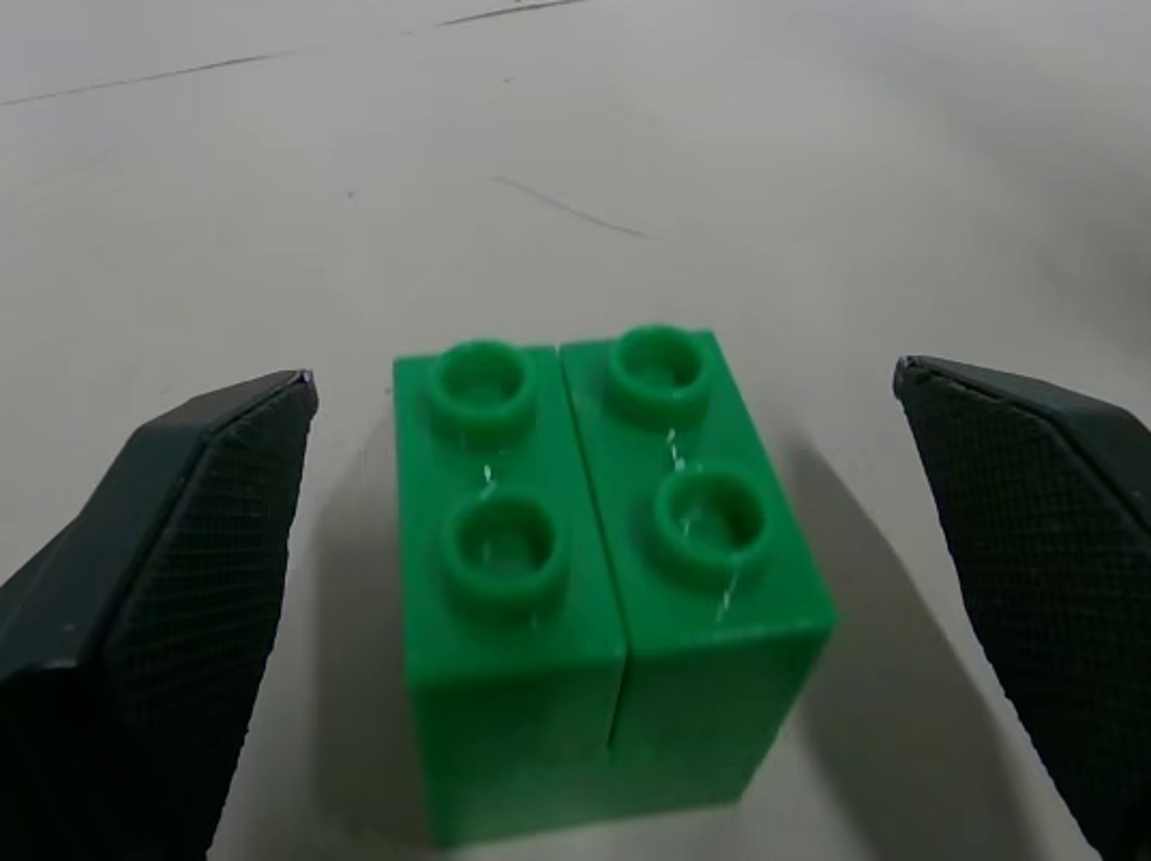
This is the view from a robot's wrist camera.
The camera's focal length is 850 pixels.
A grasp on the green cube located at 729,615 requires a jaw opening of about 1.7 cm.
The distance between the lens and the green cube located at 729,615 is 7.0 cm.
